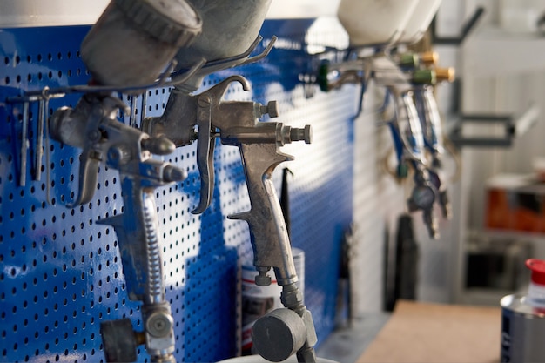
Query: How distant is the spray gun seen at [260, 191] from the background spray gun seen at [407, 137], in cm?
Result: That's roughly 71.9 centimetres.
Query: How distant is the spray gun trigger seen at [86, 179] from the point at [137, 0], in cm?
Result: That's roughly 14.8 centimetres.
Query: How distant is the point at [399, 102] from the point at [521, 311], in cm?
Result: That's roughly 37.8 centimetres.
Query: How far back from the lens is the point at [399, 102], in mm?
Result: I'd say 1741 millimetres.
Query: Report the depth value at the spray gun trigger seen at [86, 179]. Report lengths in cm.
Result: Maybe 95.8 centimetres.
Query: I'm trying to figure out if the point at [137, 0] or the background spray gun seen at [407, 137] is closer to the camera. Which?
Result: The point at [137, 0], by the look of it.
